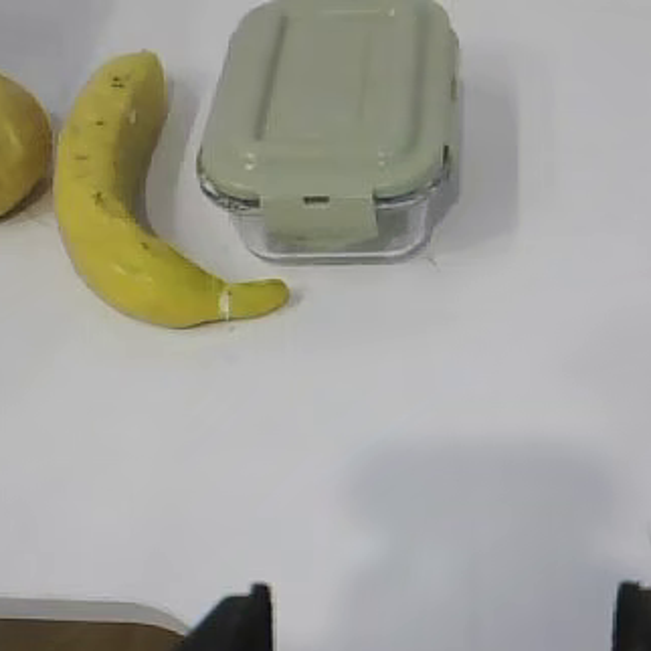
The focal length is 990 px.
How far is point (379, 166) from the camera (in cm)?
39.6
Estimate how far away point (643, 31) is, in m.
0.55
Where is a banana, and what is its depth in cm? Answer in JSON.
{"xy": [130, 201], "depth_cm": 45.0}
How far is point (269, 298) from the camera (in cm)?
42.9
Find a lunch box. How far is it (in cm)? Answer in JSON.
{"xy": [334, 126], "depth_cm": 41.0}
